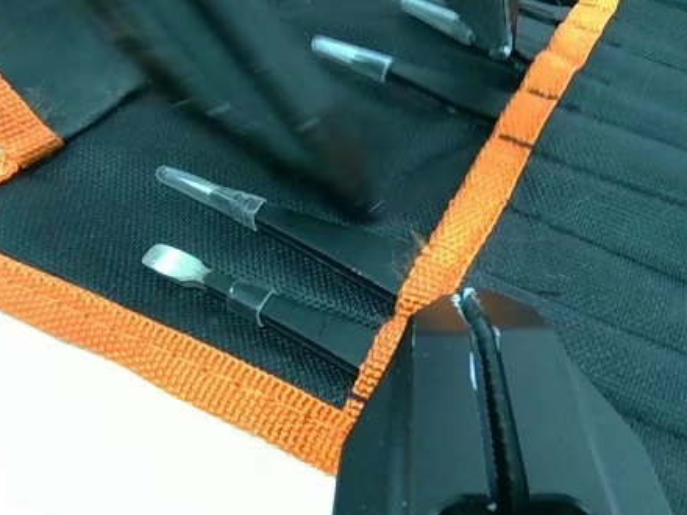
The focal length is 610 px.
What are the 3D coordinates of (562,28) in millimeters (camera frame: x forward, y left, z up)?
(141, -52, 54)

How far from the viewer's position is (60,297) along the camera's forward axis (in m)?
0.11

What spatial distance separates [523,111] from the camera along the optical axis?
0.419 ft

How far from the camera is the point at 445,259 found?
11.3 centimetres

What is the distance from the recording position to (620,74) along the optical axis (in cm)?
13.4

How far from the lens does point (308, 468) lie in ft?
0.32

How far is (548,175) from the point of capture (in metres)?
0.12

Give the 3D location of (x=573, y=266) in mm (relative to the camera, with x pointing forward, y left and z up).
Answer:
(111, -43, -2)

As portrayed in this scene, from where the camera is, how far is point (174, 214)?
0.12m

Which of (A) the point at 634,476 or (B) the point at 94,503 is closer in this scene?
(A) the point at 634,476

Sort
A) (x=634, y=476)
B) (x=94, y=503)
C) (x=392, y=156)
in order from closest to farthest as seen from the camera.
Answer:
(x=634, y=476)
(x=94, y=503)
(x=392, y=156)

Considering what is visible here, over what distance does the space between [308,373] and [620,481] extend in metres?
0.06

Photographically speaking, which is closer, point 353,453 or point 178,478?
point 353,453

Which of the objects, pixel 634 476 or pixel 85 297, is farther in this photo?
pixel 85 297

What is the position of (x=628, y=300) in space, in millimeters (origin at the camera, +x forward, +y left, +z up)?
(106, -52, -8)

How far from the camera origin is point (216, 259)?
0.12 meters

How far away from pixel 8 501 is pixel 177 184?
0.06 meters

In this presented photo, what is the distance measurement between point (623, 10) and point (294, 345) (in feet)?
0.39

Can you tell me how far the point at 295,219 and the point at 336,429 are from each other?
0.131 feet

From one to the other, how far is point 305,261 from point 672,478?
0.229 feet

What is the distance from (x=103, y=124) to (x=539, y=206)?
94 millimetres

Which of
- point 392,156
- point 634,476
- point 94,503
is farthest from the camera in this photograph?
point 392,156

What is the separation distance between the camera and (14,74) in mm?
144
